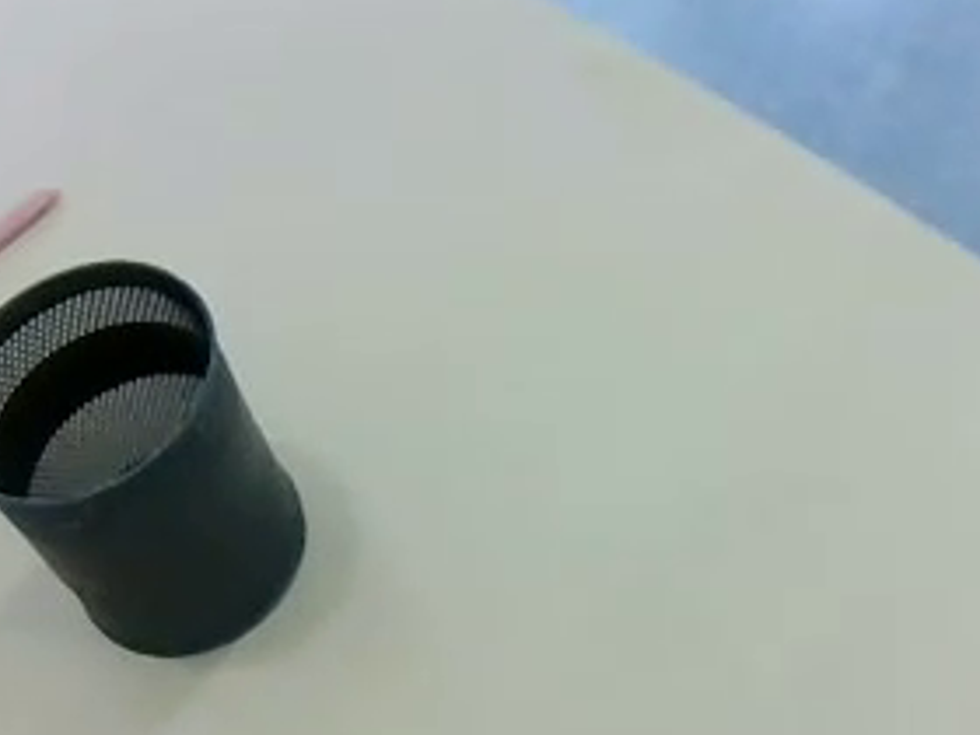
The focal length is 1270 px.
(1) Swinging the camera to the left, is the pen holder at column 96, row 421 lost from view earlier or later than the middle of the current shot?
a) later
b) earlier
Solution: a) later
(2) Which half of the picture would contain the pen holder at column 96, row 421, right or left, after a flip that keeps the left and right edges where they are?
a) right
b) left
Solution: b) left
